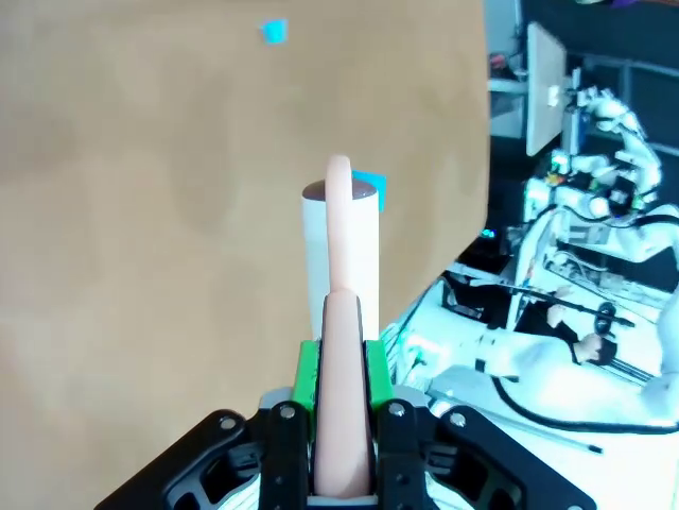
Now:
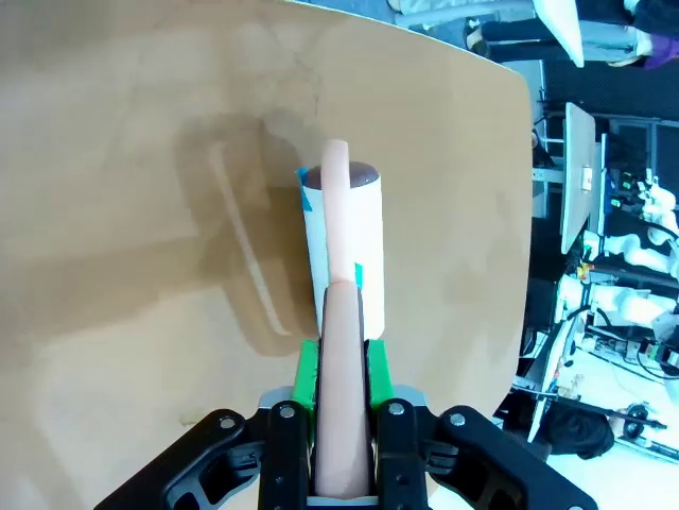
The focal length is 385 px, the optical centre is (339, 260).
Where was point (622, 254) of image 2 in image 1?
[590, 173]
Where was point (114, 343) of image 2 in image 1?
[256, 36]
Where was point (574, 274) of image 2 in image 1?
[542, 180]
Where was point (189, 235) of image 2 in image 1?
out of view
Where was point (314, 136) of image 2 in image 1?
out of view
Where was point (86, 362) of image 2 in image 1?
[242, 41]
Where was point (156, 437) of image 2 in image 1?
[265, 98]
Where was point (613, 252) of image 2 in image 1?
[582, 171]
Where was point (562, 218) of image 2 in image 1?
[527, 125]
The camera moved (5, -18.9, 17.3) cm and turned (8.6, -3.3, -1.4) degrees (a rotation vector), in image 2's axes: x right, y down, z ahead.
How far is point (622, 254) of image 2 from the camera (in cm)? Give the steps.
In image 1: (590, 173)
Lens distortion: too large to triangulate
Estimated depth ≈ 181.1 cm
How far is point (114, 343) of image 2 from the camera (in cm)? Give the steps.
In image 1: (256, 36)
Lens distortion: too large to triangulate
Estimated depth ≈ 15.1 cm
